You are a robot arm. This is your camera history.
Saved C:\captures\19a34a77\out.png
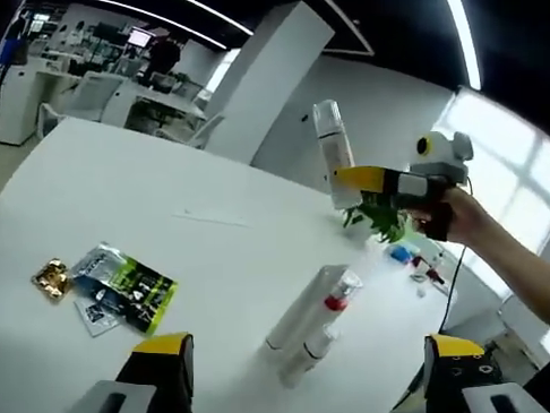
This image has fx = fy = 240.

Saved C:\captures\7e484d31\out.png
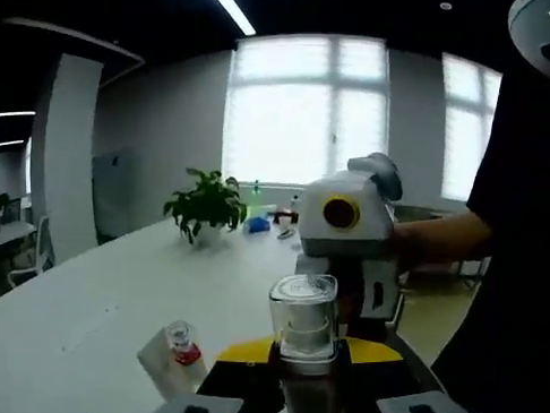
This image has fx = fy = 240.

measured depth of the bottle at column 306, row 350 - 0.082 m
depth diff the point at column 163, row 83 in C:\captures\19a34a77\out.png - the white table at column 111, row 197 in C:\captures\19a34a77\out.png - 2.197 m
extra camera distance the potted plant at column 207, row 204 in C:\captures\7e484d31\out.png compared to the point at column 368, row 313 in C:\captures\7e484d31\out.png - 0.903 m
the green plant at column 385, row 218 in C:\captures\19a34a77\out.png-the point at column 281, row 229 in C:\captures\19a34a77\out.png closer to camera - the point at column 281, row 229 in C:\captures\19a34a77\out.png
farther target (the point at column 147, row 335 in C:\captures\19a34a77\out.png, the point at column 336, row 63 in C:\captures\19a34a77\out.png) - the point at column 336, row 63 in C:\captures\19a34a77\out.png
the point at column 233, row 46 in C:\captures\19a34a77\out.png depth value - 5.170 m
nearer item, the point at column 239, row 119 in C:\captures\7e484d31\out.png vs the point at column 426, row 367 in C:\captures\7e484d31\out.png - the point at column 426, row 367 in C:\captures\7e484d31\out.png
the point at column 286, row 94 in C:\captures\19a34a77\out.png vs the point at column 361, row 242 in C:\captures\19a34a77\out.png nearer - the point at column 361, row 242 in C:\captures\19a34a77\out.png
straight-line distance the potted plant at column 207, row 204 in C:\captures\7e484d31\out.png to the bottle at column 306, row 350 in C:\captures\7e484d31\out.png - 1.007 m
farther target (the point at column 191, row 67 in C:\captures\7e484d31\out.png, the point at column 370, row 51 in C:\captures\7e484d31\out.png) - the point at column 191, row 67 in C:\captures\7e484d31\out.png
